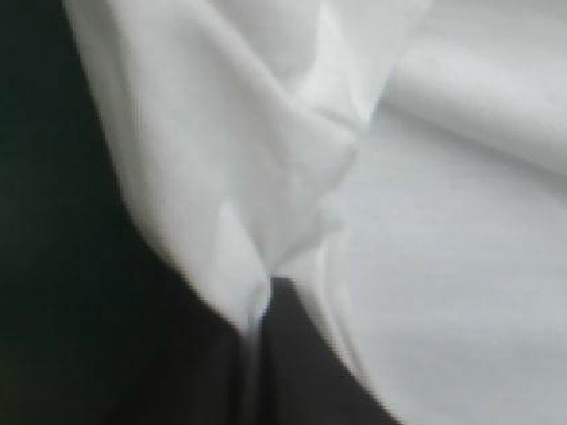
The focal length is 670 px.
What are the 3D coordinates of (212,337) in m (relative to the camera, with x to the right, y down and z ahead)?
(-0.010, 0.018, 0.095)

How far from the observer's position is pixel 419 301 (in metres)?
0.13

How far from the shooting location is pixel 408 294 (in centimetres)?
12.7

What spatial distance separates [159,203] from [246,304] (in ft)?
0.09

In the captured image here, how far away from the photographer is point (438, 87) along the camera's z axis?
0.12 m

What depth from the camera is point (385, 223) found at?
0.13 m

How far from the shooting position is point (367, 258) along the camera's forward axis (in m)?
0.13

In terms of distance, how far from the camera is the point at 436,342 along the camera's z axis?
5.07 inches

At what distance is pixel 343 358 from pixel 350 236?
2.2 centimetres

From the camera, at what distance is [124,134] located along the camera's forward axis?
0.12 m

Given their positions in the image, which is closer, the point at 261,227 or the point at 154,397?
the point at 154,397

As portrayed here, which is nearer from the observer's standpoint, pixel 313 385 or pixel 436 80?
pixel 313 385

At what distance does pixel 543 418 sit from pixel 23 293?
0.10 metres

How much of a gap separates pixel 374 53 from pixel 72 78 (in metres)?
0.06

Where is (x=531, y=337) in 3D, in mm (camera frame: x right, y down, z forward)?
(46, 23, 130)

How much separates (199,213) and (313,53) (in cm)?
3.7

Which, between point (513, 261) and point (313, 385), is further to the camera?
point (513, 261)

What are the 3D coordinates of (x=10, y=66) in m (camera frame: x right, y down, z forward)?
(-0.048, -0.026, 0.114)

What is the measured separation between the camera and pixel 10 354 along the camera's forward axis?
0.398ft

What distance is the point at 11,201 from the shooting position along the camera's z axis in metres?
0.12
